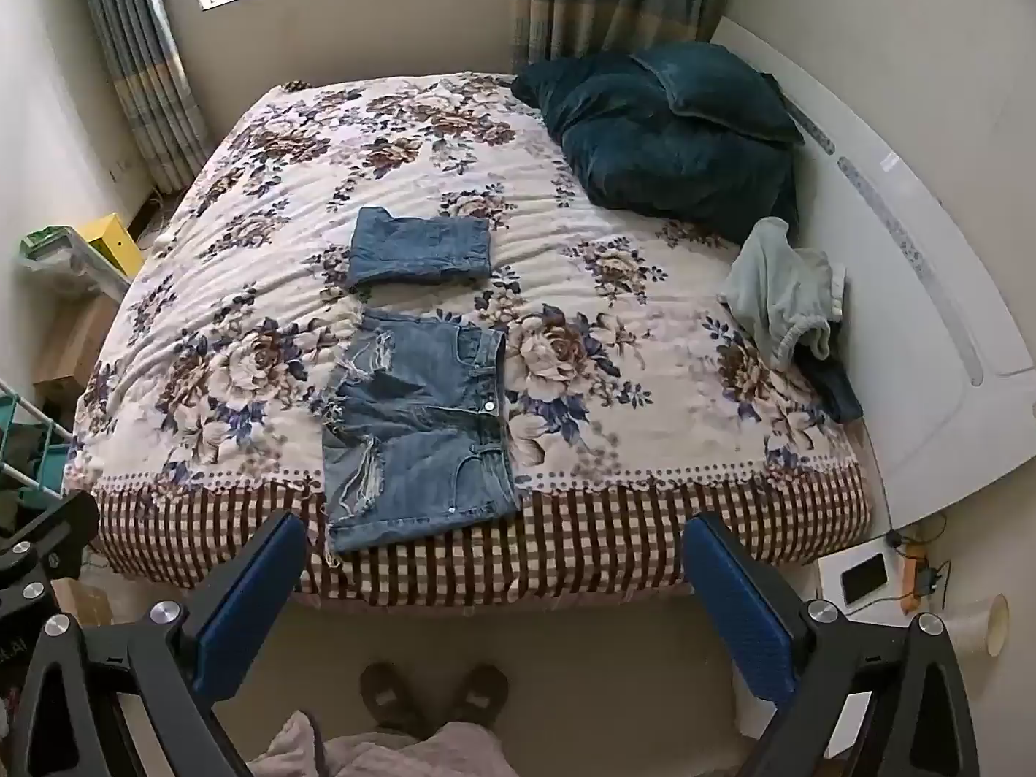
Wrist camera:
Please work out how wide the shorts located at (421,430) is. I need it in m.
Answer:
0.315 m
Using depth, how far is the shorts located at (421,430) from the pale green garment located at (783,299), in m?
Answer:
0.794 m
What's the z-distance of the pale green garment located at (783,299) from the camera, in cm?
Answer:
81.2 cm
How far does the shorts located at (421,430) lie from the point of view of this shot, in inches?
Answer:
29.7 in
